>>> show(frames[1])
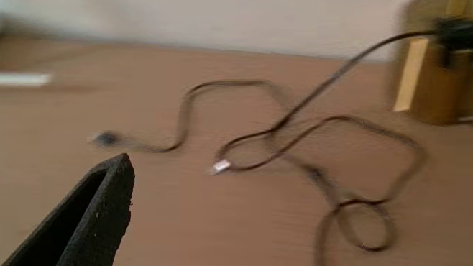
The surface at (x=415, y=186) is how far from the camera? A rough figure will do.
The depth is 476 millimeters.

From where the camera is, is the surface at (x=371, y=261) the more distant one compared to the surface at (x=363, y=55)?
No

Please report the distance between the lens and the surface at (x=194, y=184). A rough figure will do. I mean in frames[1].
498 millimeters from the camera.

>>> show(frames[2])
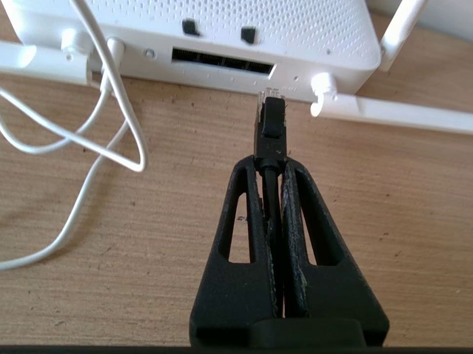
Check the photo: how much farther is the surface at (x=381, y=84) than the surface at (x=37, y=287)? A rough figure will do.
Approximately 105 millimeters.

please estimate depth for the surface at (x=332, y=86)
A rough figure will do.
The depth is 176 millimeters.

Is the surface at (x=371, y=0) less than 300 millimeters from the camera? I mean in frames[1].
No

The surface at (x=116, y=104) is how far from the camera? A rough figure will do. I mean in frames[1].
About 599 millimeters from the camera.

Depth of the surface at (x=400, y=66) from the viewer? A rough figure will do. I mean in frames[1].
Roughly 524 millimeters.

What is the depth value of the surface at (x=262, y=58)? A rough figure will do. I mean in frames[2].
The surface at (x=262, y=58) sits about 167 millimeters away.

